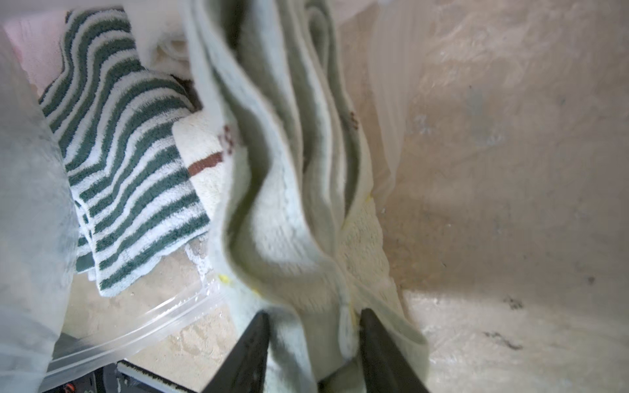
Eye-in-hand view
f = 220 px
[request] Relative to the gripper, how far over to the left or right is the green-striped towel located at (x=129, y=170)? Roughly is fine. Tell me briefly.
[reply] Best guess: 0.13 m left.
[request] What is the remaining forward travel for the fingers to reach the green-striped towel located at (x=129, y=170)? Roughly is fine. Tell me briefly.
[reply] Estimated 0.08 m.
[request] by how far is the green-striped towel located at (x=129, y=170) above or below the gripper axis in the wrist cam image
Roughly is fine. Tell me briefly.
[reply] 0.04 m up in the wrist view.
